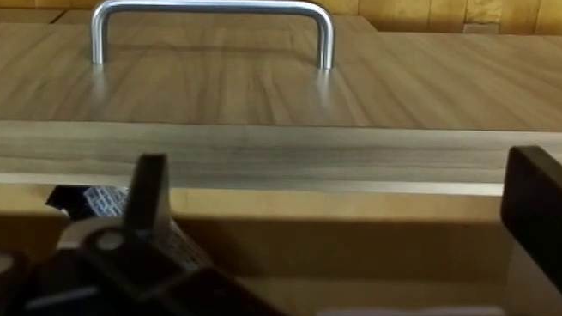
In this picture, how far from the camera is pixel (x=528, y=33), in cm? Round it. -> ~107 cm
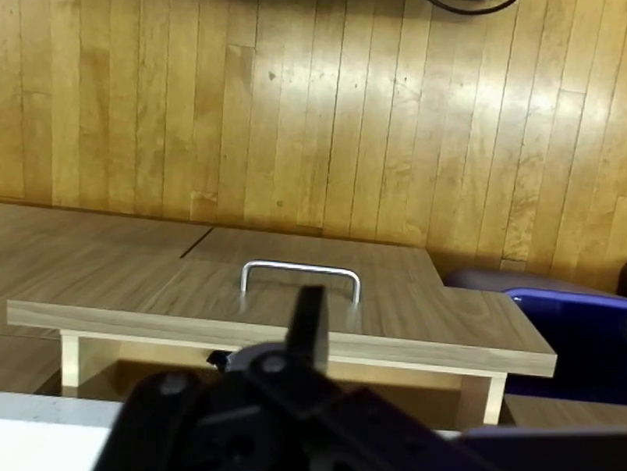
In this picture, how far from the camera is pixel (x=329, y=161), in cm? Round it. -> ~124 cm
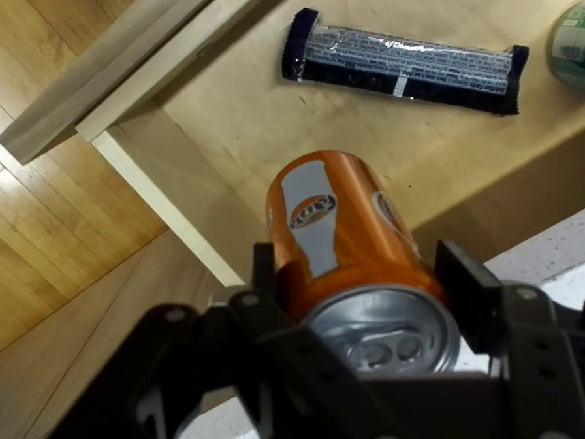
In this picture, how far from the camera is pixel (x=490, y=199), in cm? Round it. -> ~37 cm
